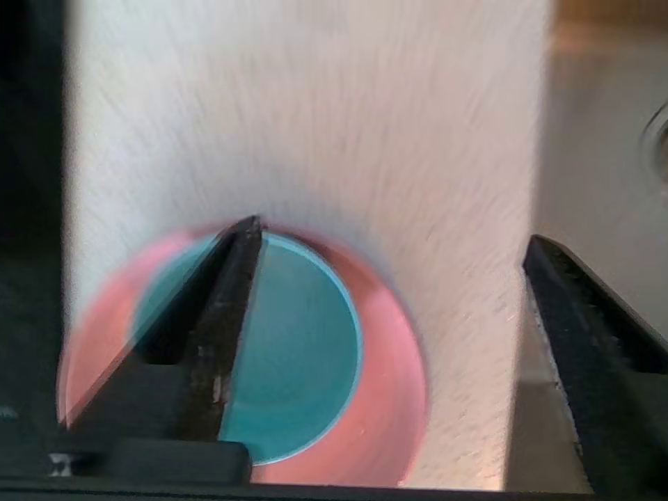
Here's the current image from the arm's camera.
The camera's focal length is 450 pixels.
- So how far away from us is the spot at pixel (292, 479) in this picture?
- 10.7 in
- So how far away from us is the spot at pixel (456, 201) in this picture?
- 10.3 in
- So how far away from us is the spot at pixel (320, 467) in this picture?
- 10.5 in
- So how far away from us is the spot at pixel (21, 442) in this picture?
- 11.5 in
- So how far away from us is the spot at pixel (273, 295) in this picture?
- 10.9 in
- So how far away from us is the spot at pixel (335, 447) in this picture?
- 10.5 in
